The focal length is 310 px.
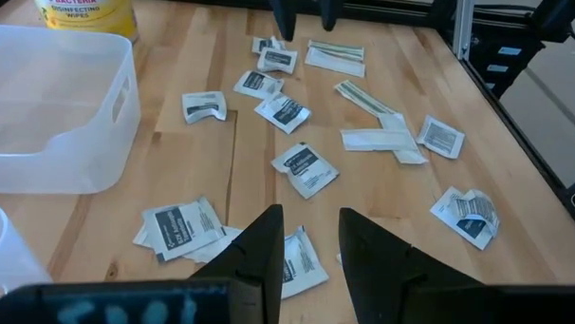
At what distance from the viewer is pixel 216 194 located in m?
0.292

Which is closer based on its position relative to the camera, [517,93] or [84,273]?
[84,273]

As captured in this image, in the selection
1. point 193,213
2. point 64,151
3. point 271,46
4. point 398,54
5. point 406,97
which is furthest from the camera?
point 398,54

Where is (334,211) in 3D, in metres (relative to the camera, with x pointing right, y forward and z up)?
(0.045, 0.295, -0.047)

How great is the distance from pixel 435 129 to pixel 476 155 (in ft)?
0.187

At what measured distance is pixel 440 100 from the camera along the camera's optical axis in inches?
17.24

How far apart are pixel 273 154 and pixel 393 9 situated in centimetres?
42.9

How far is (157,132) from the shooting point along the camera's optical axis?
0.334 metres

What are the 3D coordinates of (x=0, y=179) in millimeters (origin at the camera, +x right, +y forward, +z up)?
(-235, 248, -14)

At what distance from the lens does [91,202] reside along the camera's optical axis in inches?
10.60

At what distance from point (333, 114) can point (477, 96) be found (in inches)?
9.36

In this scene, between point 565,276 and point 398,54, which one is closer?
point 565,276

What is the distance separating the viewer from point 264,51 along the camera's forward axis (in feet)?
1.509

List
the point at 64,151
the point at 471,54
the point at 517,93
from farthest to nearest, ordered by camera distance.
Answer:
1. the point at 517,93
2. the point at 471,54
3. the point at 64,151

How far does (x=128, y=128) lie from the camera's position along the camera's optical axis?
0.988 feet

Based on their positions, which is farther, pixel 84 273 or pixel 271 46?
pixel 271 46

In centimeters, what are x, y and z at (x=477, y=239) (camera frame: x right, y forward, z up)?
(18.2, 29.1, -7.4)

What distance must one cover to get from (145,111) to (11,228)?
0.204 m

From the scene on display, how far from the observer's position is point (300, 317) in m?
0.229

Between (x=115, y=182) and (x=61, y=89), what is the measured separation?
6.32 inches

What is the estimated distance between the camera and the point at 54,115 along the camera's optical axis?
0.330m

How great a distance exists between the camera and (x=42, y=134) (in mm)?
311

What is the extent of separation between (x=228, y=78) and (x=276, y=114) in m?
0.094
